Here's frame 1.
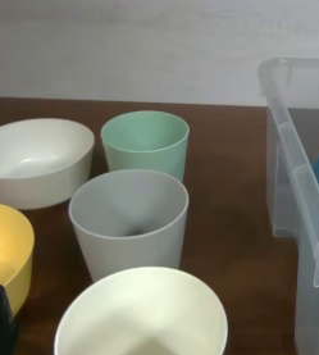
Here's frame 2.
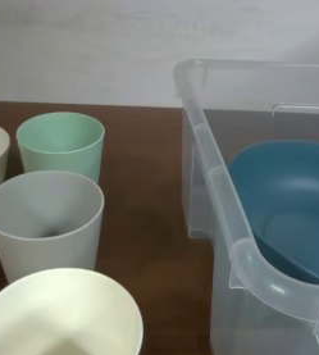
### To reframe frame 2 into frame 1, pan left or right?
left

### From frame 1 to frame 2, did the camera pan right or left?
right

